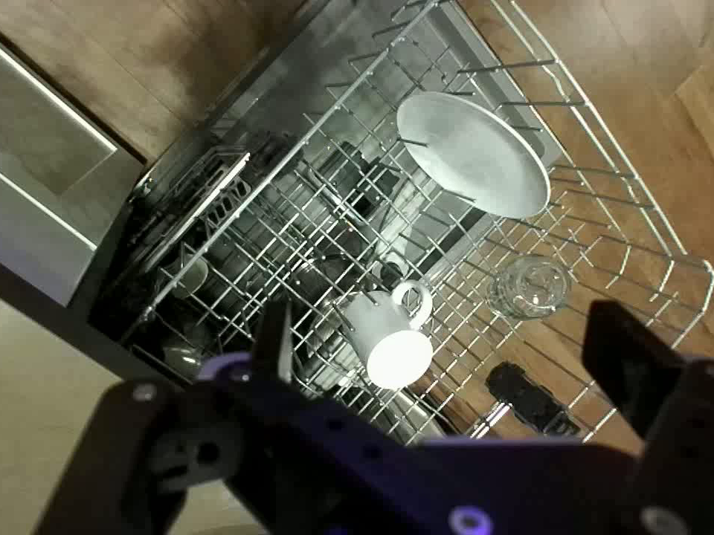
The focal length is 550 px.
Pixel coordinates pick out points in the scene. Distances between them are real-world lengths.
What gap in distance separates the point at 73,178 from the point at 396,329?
42.8 centimetres

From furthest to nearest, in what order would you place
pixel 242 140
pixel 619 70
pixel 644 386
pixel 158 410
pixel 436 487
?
1. pixel 619 70
2. pixel 242 140
3. pixel 644 386
4. pixel 158 410
5. pixel 436 487

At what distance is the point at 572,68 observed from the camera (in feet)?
4.625

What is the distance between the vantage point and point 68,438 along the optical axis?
346 millimetres

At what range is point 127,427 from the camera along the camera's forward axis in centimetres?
9.7

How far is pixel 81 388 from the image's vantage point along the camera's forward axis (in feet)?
1.109

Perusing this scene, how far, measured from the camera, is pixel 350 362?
790 millimetres

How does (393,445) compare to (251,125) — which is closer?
(393,445)

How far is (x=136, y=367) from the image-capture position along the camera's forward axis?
366mm

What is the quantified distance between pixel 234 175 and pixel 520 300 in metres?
0.357

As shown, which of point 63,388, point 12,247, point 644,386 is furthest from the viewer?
point 12,247

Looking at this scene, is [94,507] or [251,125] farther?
[251,125]

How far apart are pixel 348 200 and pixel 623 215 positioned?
1.153 m

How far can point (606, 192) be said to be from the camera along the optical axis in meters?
1.540

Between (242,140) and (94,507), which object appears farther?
(242,140)

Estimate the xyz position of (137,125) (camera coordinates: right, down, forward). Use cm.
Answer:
(-46.4, -30.1, 114.3)

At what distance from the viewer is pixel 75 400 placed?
13.35 inches

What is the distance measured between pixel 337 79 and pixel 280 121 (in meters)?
0.130

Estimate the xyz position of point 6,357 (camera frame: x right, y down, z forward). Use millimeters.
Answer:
(-209, 53, 318)

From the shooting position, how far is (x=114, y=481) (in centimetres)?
8.4

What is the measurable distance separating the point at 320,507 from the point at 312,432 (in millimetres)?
21

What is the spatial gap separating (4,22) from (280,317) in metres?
1.187

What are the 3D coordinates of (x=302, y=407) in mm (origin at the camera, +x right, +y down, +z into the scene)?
(-10, 25, 98)
